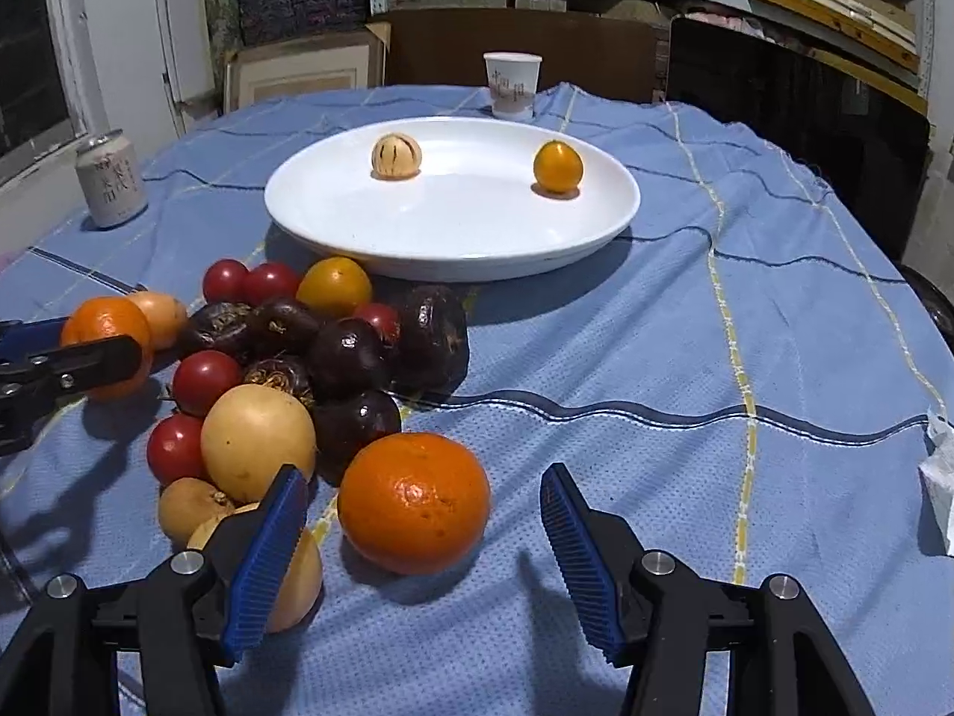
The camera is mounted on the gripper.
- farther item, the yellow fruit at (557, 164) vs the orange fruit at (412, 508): yellow fruit
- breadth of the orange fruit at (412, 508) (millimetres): 45
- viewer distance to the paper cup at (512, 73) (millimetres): 479
